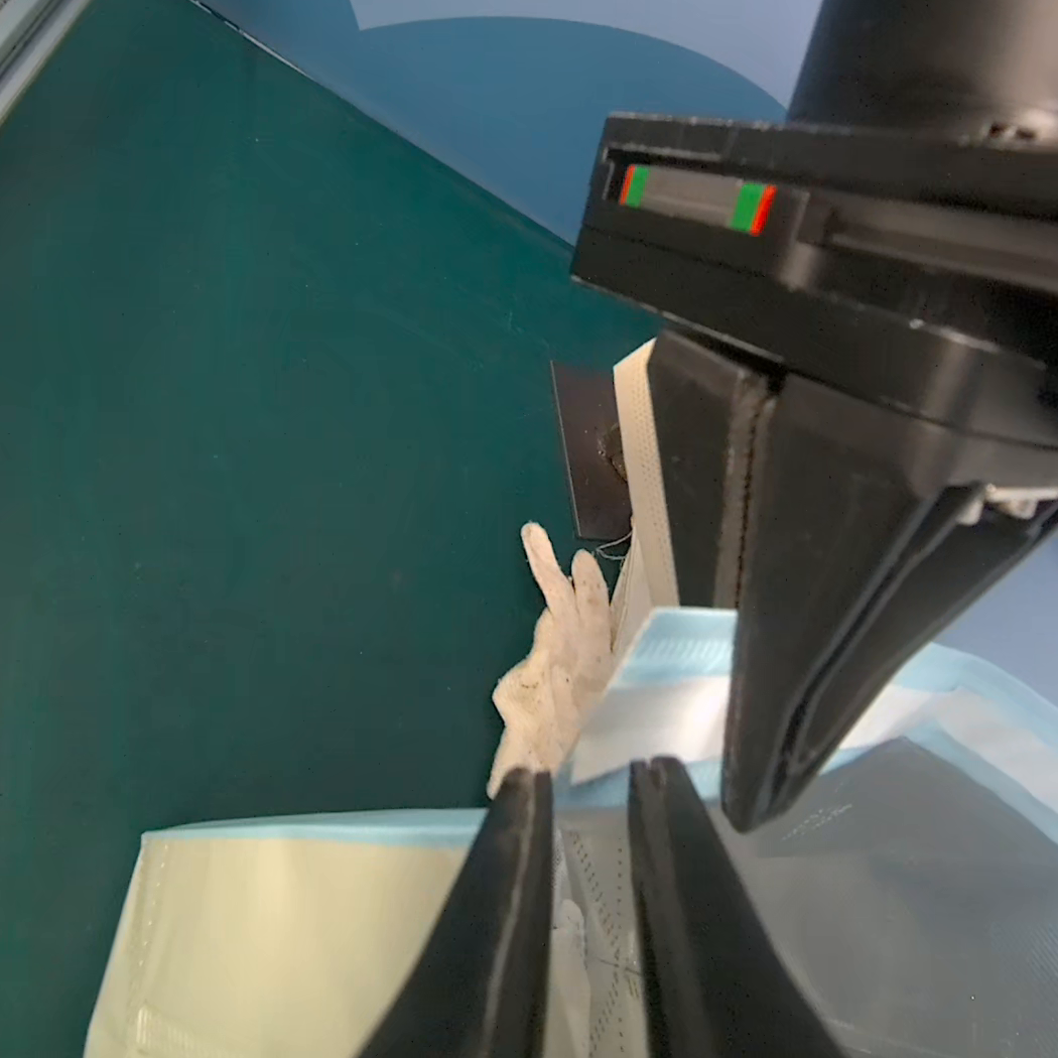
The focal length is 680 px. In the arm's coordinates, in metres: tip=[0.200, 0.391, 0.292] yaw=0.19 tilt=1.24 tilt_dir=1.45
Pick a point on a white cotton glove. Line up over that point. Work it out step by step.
White cotton glove: pixel (550, 686)
Where the gripper would land: (107, 922)
Offset right in the image ≈ 0.200 m
Offset up in the image ≈ 0.125 m
Image right, in the arm's axes = (cos(yaw), sin(yaw)) = (cos(0.19), sin(0.19)) = (0.982, 0.189)
Image up, in the arm's axes = (-sin(yaw), cos(yaw)) = (-0.189, 0.982)
Move = offset right × image right + offset up × image up = 0.200 × (0.982, 0.189) + 0.125 × (-0.189, 0.982) = (0.173, 0.161) m
New position = tip + move = (0.200, 0.391) + (0.173, 0.161) = (0.373, 0.552) m
Length of the move = √(0.173² + 0.161²) = 0.236 m
Lined up before moving (within 0.02 m)? 0.236 ≥ 0.02, so no
